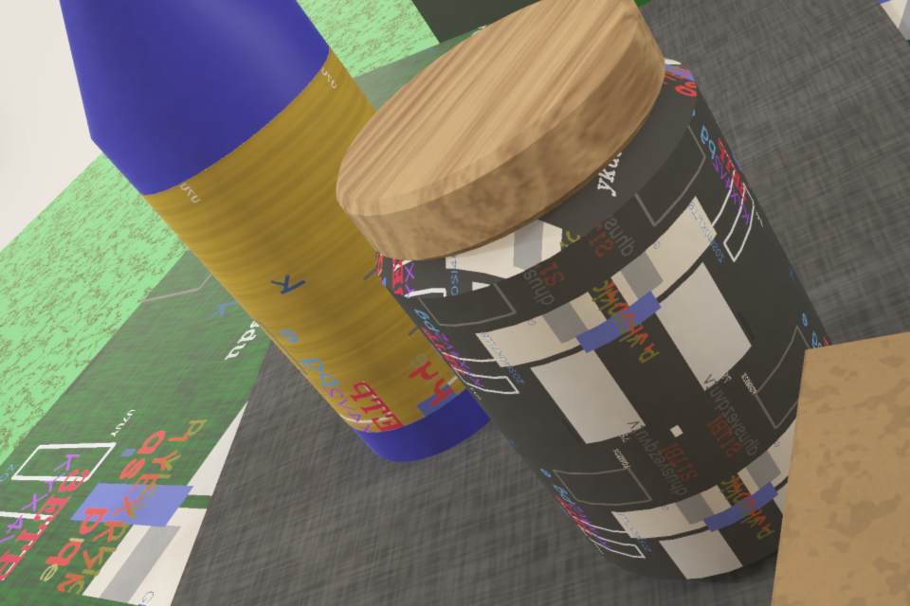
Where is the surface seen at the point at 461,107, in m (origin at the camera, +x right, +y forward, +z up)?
(0.001, 0.189, 0.037)

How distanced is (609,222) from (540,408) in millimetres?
43

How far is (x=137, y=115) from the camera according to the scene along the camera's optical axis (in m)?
0.253

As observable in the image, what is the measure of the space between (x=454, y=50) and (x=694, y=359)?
8.6cm

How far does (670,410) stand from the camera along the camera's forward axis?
189 millimetres

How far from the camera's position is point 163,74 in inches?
9.83

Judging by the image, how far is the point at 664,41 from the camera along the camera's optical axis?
0.452m

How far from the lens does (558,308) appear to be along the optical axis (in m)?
0.176

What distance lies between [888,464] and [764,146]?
217 millimetres

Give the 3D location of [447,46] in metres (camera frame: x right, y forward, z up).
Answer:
(-0.005, 0.642, 0.165)

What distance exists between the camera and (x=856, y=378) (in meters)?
0.158

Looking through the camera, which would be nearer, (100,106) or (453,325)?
(453,325)

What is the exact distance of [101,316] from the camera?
3025 millimetres

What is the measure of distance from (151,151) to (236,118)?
0.024 metres

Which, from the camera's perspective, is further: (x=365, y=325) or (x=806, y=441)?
(x=365, y=325)

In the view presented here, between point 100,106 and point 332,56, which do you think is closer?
point 100,106

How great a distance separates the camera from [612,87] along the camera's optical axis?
0.549ft
